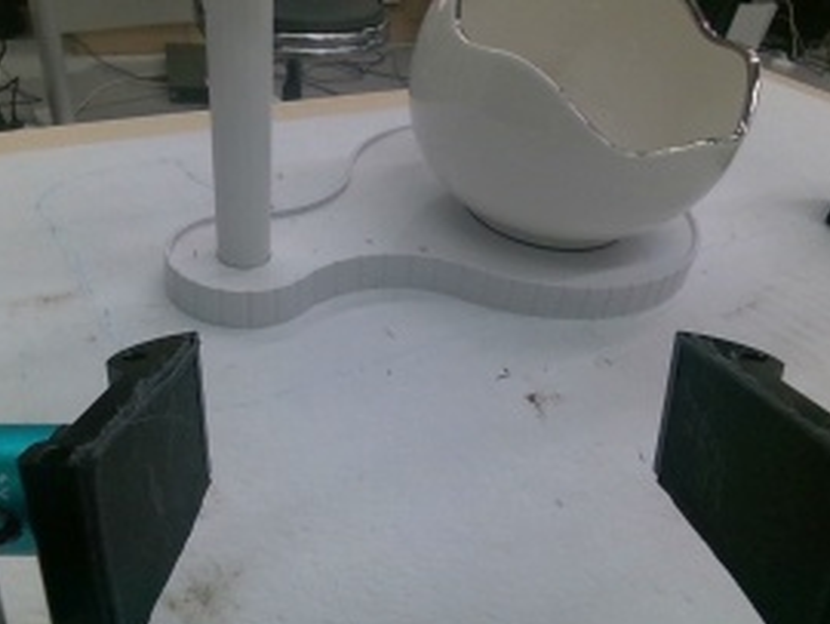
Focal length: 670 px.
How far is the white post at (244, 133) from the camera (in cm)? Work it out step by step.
Physical size ≈ 1.8 cm
Endpoints: (213, 133), (268, 133)
Size in pixels = 268 - 213 = 55 px
Depth = focal length · physical size / size in pixels = 670 · 1.8 / 55 = 21.9 cm
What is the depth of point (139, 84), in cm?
208.1
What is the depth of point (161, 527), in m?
0.088
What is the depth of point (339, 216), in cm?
28.8
